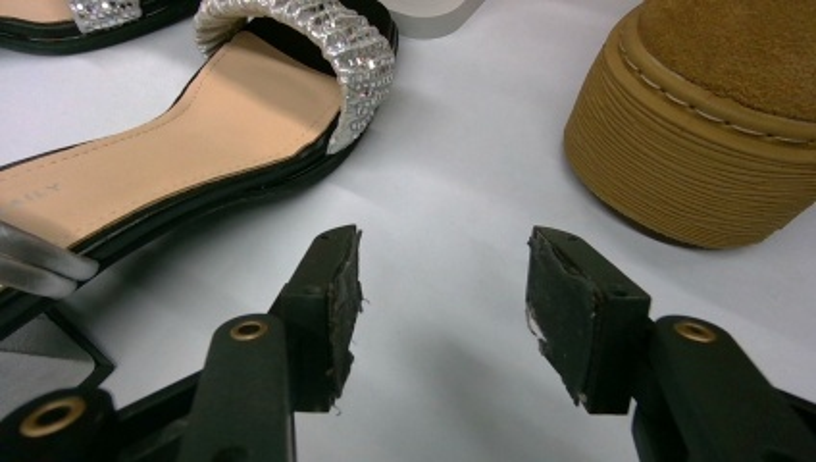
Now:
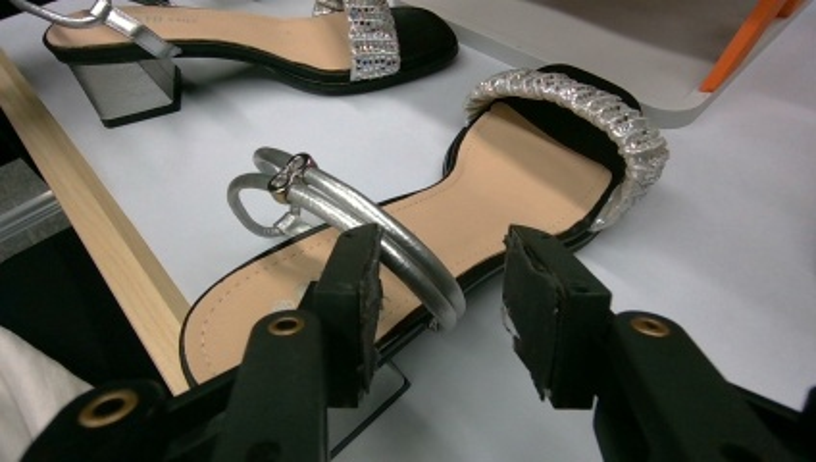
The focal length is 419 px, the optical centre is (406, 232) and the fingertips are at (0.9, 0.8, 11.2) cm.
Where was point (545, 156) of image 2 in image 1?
[284, 82]
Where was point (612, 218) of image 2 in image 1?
[344, 135]
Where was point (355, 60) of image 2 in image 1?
[73, 5]
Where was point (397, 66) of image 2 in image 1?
[136, 9]
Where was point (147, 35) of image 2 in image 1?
out of view
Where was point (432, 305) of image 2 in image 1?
[18, 279]
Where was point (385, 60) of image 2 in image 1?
[116, 3]
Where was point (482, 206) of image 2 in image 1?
[188, 143]
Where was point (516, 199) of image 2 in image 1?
[241, 131]
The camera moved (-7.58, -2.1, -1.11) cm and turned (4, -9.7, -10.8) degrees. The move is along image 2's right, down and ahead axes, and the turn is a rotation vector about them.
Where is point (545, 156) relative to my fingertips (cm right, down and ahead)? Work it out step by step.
Match in image 1: (284, 82)
Lens distortion: small
With the camera's turn undone = (284, 82) rotated by (-4, 9.7, 10.8) degrees = (385, 105)
Shift in x = 385 - 545 = -160 px
Pixels from centre = 385 - 406 = -21 px
Depth = (focal length · move right - pixels from centre · move ahead) / shift = (419 · (-7.58) - (-21) · (-1.11)) / (-160) = (-3176.02 - 23.31) / (-160) = -3199.33 / (-160) = 20.0 cm
Right of the camera = (x - centre x) · depth / focal length = (545 - 406) · 20.0 / 419 = 6.6 cm
Down from the camera = (y - centre y) · depth / focal length = (156 - 232) · 20.0 / 419 = -3.6 cm
Offset = (right, down, depth) - fingertips = (6.6, -3.6, 20.0) - (0.9, 0.8, 11.2) = (5.7, -4.4, 8.8) cm
Would closing now pinch that exact spot? no
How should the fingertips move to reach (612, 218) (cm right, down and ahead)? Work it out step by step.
Match in image 1: (344, 135)
Lens distortion: small
With the camera's turn undone = (344, 135) rotated by (-4, 9.7, 10.8) degrees = (431, 163)
Shift in x = 431 - 612 = -181 px
Pixels from centre = 431 - 406 = 25 px
Depth = (focal length · move right - pixels from centre · move ahead) / shift = (419 · (-7.58) - 25 · (-1.11)) / (-181) = (-3176.02 - (-27.75)) / (-181) = -3148.27 / (-181) = 17.4 cm
Right of the camera = (x - centre x) · depth / focal length = (612 - 406) · 17.4 / 419 = 8.6 cm
Down from the camera = (y - centre y) · depth / focal length = (218 - 232) · 17.4 / 419 = -0.6 cm
Offset = (right, down, depth) - fingertips = (8.6, -0.6, 17.4) - (0.9, 0.8, 11.2) = (7.7, -1.4, 6.2) cm
Would closing now pinch that exact spot? no
